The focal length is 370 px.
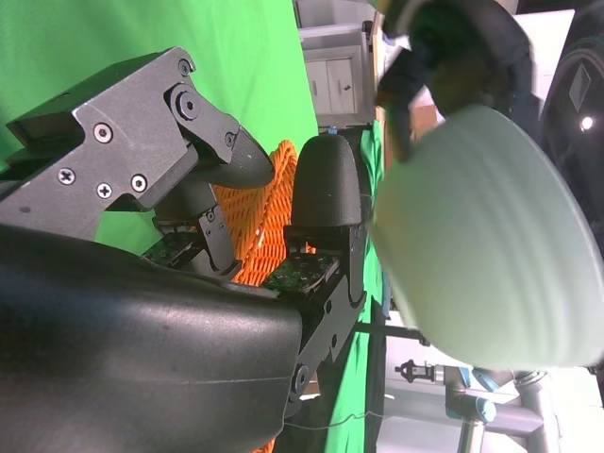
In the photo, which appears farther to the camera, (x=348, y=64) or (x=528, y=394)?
(x=348, y=64)

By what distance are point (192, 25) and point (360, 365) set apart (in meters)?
0.833

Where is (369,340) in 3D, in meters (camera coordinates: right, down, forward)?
(0.191, 0.348, 1.113)

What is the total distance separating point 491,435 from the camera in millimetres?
1364

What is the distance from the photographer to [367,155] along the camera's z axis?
1193 mm

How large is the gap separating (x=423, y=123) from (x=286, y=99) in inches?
72.79

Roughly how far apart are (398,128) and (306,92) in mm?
520

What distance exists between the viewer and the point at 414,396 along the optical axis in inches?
56.81

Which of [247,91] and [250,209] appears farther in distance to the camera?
[247,91]

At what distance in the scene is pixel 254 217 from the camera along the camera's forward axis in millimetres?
288

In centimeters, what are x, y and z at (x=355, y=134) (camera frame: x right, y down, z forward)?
(16.7, -31.4, 126.4)

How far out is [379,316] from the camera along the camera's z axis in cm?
123.9

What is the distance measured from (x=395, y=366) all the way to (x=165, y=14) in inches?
53.21

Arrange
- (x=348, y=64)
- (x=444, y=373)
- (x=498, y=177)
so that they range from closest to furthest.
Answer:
(x=498, y=177) < (x=444, y=373) < (x=348, y=64)

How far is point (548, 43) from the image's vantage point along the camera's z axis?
193.4cm

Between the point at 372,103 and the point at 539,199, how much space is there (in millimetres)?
2040

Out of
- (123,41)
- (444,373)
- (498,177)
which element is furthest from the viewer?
(444,373)

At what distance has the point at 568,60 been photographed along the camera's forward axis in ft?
12.105

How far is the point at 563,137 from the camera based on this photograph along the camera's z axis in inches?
155.37

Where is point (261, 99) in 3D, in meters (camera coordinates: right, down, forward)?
(-0.063, -0.178, 0.516)

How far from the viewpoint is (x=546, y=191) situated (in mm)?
185

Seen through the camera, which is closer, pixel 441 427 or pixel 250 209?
pixel 250 209

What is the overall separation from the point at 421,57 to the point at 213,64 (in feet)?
0.761
